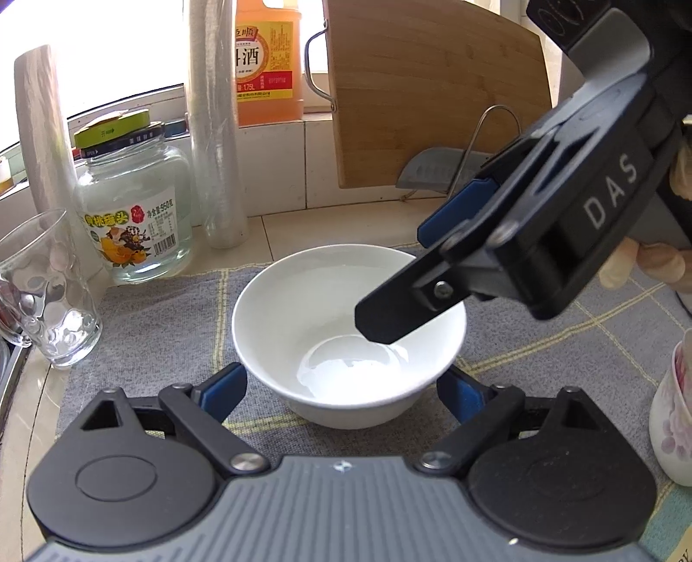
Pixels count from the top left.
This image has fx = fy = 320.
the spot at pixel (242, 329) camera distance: 0.149 m
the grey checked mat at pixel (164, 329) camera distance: 0.208 m
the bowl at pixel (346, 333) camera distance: 0.199 m
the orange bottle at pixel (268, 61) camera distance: 0.273 m
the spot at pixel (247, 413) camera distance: 0.162 m
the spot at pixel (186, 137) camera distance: 0.258 m
